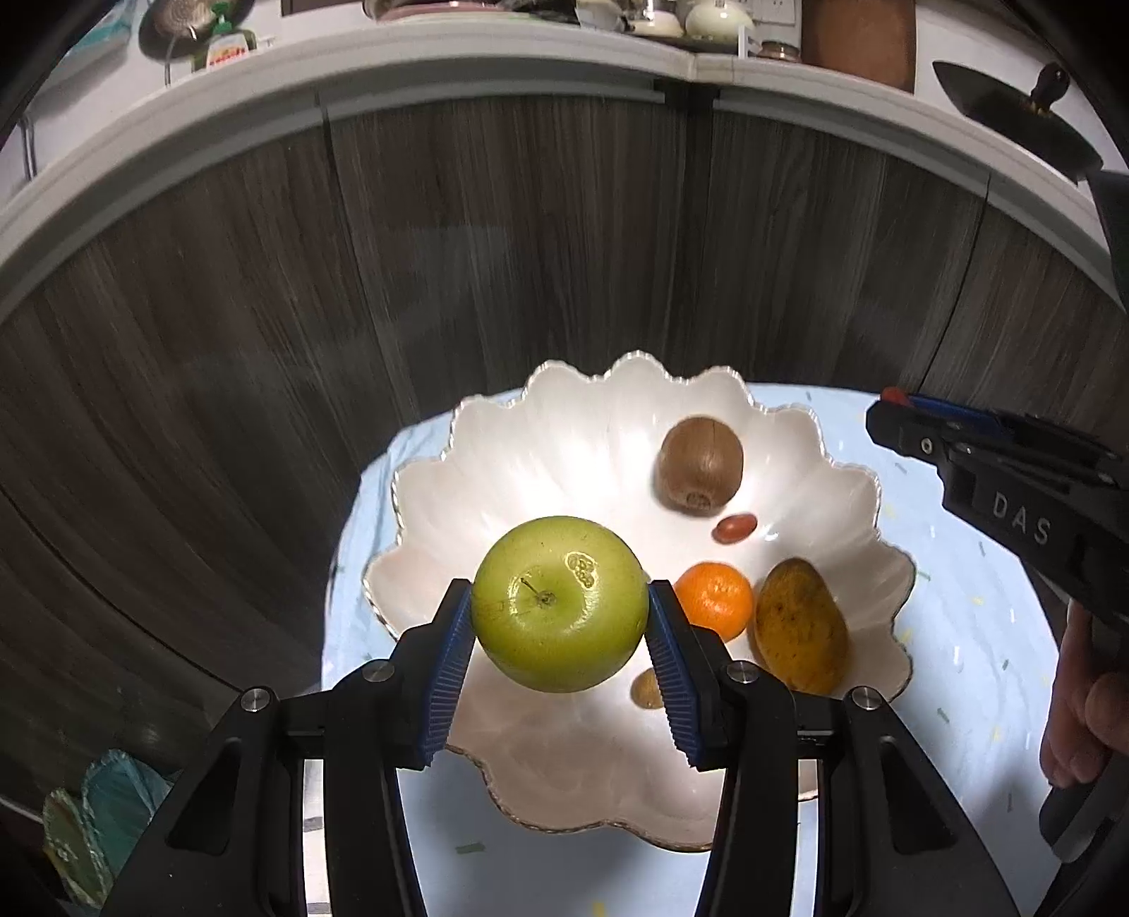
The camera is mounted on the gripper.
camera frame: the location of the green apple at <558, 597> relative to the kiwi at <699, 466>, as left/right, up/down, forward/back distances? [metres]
left: 0.084m, down: 0.035m, back: 0.153m
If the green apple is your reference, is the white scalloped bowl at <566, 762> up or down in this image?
down
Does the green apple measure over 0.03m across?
yes
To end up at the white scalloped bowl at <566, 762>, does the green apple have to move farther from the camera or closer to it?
farther
